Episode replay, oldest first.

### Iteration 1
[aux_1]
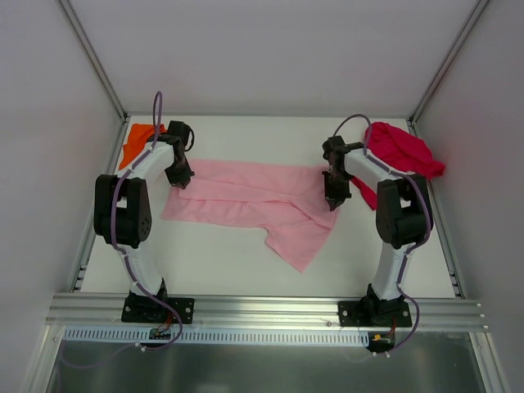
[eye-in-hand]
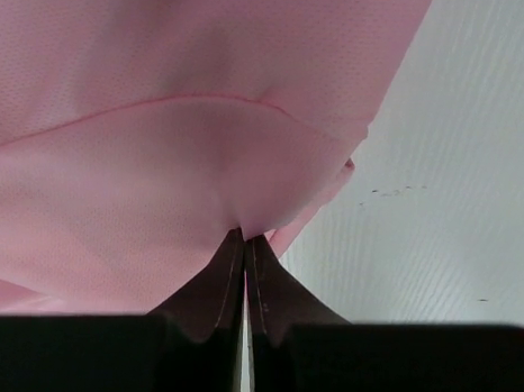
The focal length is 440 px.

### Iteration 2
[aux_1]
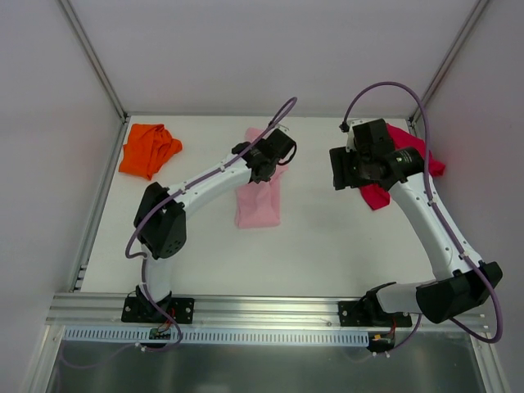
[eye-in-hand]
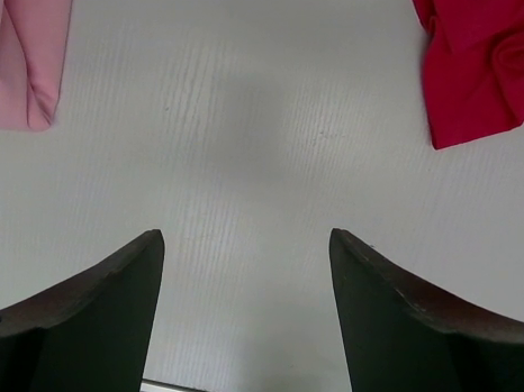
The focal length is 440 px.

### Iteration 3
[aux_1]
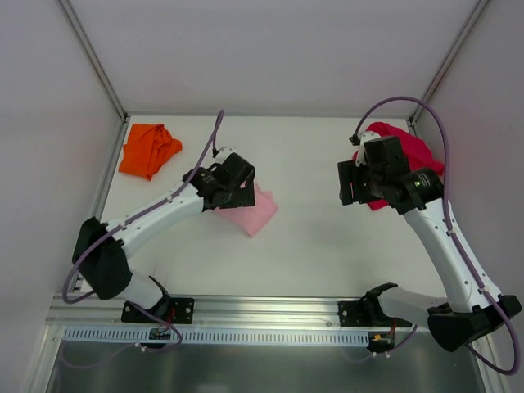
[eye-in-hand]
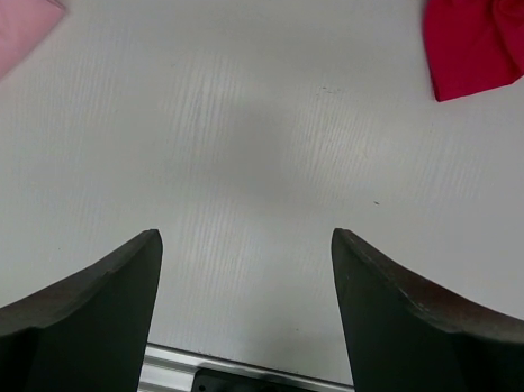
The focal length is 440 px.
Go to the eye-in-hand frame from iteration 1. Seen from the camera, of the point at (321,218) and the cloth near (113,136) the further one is the point at (321,218).
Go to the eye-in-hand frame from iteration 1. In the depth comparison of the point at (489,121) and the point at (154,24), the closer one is the point at (154,24).
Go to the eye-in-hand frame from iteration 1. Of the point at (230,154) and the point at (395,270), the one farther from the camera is the point at (395,270).
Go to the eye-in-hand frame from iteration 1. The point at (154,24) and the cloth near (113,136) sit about 39 mm from each other.
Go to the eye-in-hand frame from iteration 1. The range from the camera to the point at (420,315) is 242 mm.
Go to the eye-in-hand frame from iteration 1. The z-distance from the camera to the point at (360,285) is 217 mm.
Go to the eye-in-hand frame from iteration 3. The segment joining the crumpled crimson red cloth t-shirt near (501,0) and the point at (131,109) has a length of 309 mm.
